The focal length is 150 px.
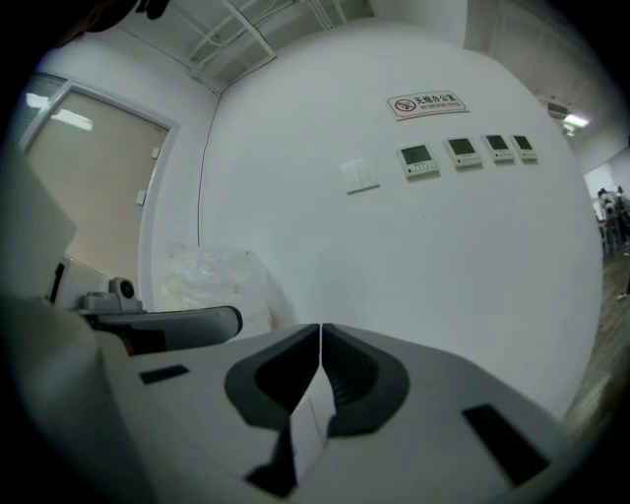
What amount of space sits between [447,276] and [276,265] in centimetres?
44.6

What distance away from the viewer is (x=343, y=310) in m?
0.35

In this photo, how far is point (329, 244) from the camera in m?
0.38

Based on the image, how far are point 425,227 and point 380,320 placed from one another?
0.23m

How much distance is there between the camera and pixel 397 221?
1.047 feet

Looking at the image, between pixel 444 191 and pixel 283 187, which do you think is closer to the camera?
pixel 444 191

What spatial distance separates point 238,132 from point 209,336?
38.77 inches

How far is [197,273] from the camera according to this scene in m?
0.23

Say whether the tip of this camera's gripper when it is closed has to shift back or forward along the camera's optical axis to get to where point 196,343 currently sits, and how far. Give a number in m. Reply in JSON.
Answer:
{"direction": "back", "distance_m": 0.032}

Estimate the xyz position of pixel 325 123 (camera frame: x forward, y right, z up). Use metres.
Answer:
(0.422, 0.025, 0.434)

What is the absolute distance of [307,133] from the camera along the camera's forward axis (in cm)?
44.7

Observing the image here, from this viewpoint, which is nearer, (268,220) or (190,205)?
(268,220)

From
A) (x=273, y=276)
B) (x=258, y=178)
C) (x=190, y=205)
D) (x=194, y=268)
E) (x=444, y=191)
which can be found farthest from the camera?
(x=190, y=205)

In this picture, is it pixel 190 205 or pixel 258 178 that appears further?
pixel 190 205

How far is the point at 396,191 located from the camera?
32.4 cm

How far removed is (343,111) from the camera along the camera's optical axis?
39.9cm

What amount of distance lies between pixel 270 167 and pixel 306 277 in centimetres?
41.7

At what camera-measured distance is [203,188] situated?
72.8 centimetres

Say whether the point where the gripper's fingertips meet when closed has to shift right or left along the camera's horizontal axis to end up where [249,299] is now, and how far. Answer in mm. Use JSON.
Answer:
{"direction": "left", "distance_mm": 139}

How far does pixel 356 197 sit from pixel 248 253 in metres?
0.30

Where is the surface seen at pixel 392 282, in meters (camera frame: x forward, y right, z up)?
(0.313, 0.167, -0.071)

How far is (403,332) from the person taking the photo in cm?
29.0

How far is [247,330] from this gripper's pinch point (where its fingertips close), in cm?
26.0

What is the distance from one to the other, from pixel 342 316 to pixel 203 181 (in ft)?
3.42

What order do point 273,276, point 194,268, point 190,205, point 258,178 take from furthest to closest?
point 190,205 > point 258,178 > point 273,276 > point 194,268

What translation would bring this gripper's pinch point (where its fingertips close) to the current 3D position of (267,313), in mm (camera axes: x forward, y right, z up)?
(252, -124, -110)

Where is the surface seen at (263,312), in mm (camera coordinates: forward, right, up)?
(340, -134, -153)
